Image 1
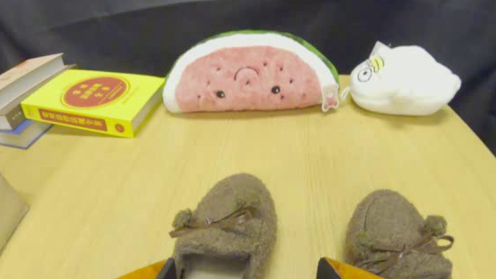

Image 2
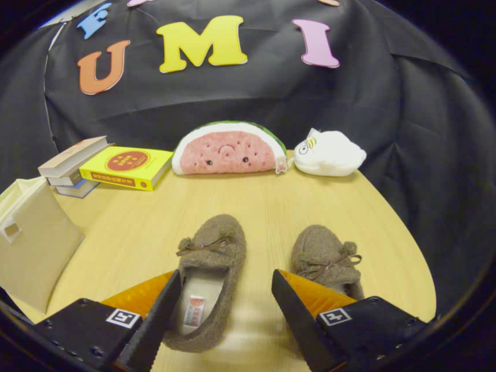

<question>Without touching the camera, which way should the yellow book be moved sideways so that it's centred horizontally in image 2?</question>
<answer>Right.</answer>
